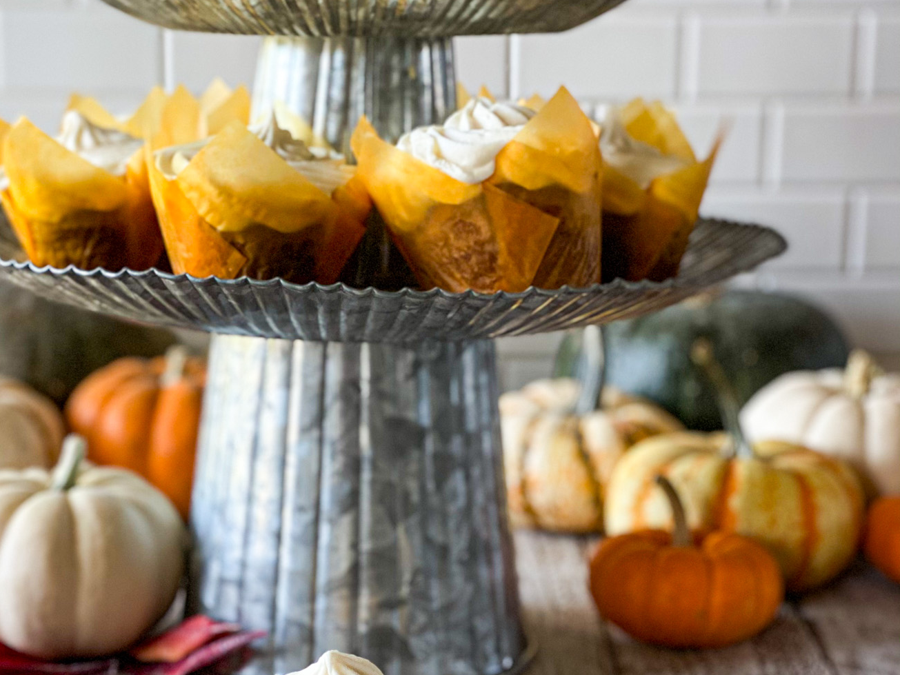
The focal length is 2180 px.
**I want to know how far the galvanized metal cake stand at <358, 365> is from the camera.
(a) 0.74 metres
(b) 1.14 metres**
a

